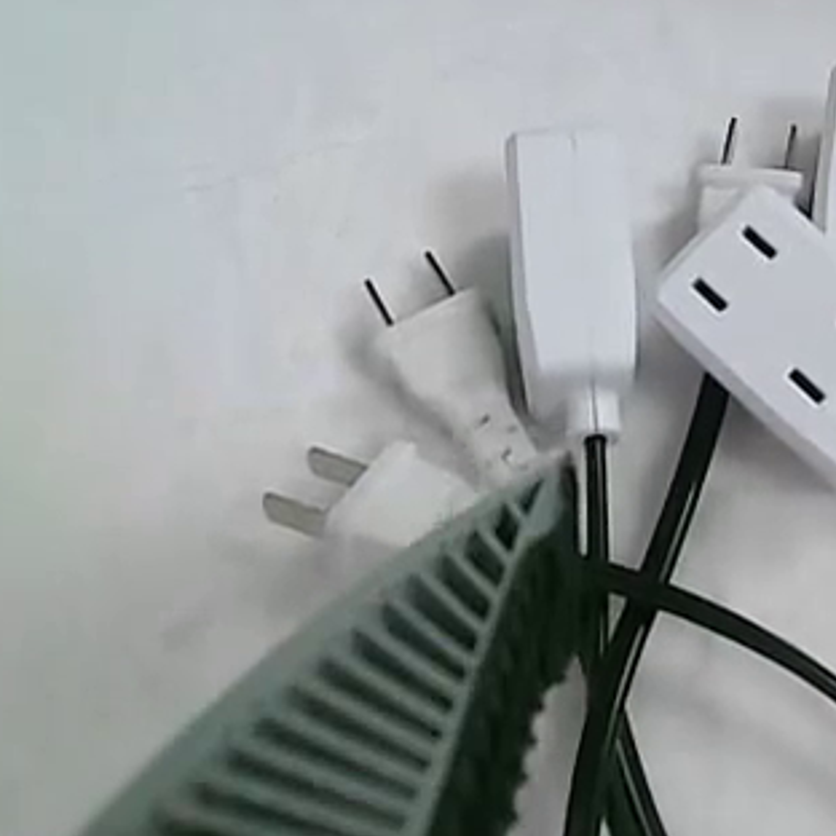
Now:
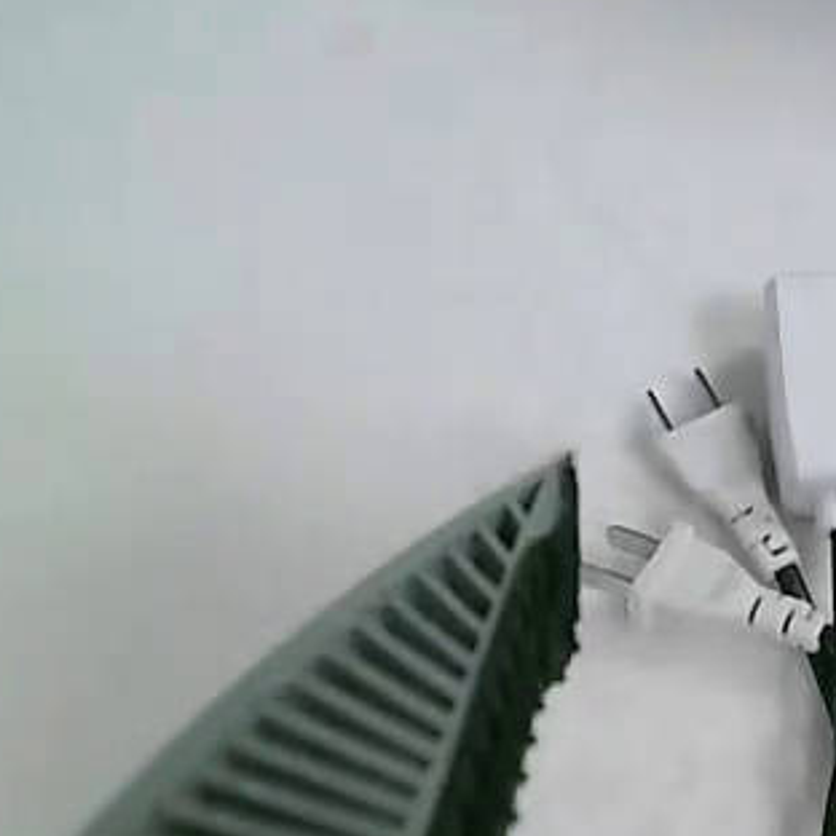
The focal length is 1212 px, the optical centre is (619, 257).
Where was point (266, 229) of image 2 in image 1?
out of view
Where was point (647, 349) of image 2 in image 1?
[366, 235]
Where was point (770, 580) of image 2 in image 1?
hidden
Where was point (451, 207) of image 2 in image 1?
[125, 70]
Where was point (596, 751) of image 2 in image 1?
hidden
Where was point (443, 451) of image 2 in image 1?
[101, 369]
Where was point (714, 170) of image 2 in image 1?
[456, 21]
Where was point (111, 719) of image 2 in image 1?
out of view
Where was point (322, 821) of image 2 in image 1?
on the gripper
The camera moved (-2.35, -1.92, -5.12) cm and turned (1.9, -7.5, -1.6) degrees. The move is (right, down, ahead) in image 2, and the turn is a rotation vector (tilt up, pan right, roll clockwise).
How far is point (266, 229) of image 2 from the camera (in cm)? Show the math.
Match in image 1: out of view, so can't triangulate
Depth by eye ≈ 31.4 cm
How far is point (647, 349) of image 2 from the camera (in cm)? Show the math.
Match in image 1: (366, 235)
Lens distortion: small
Without the rotation = (366, 235) rotated by (-1.9, 7.5, 1.6) degrees = (528, 271)
Shift in x = 528 - 647 = -119 px
Pixels from centre = 528 - 619 = -91 px
Depth = (focal length × move right - pixels from centre × move ahead) / shift = (1212 × (-2.35) - (-91) × (-5.12)) / (-119) = (-2848.2 - 465.92) / (-119) = -3314.12 / (-119) = 27.8 cm
